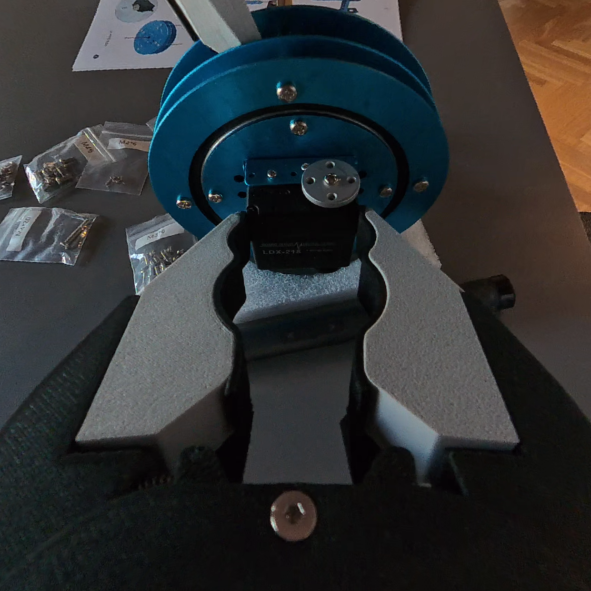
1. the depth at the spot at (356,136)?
0.127 meters
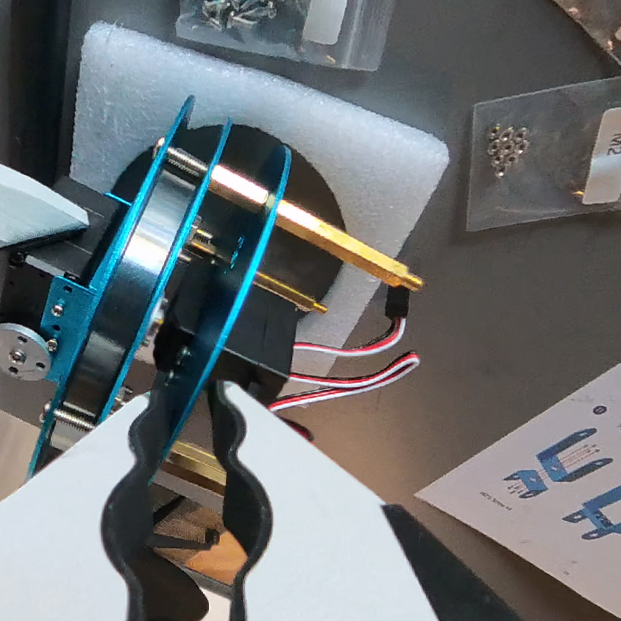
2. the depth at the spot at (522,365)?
0.272 meters
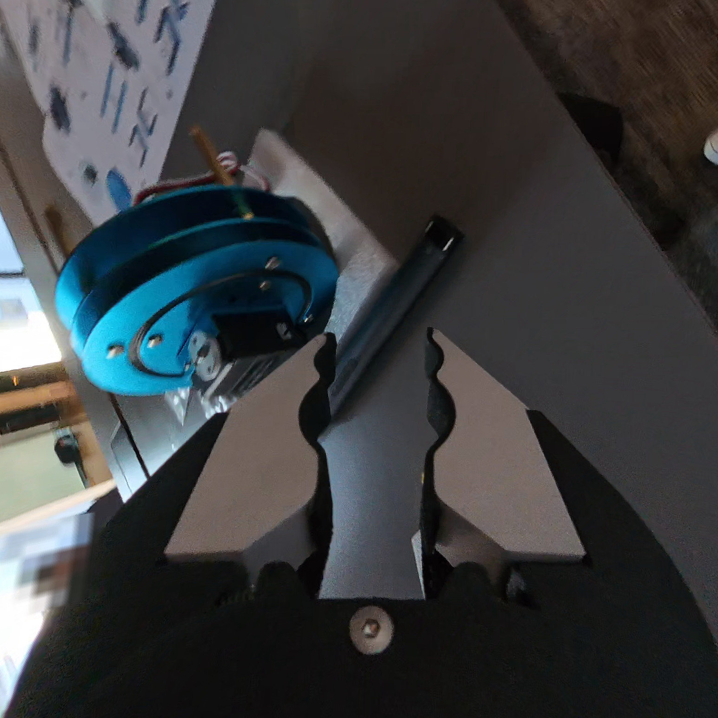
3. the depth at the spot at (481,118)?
0.150 meters
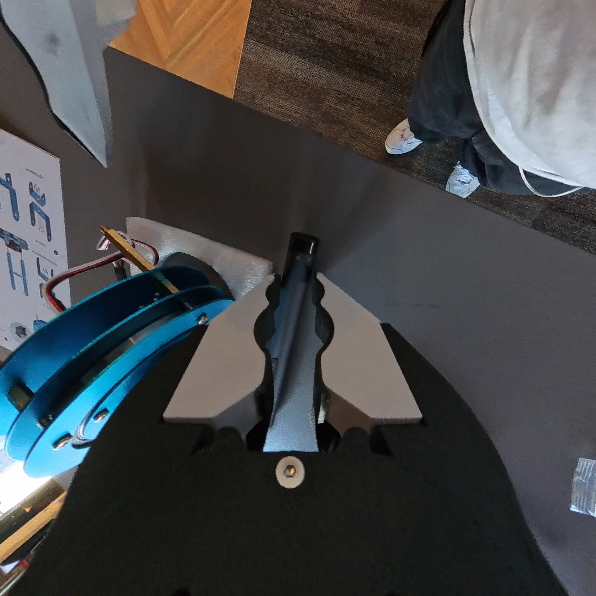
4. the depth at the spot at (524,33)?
0.204 meters
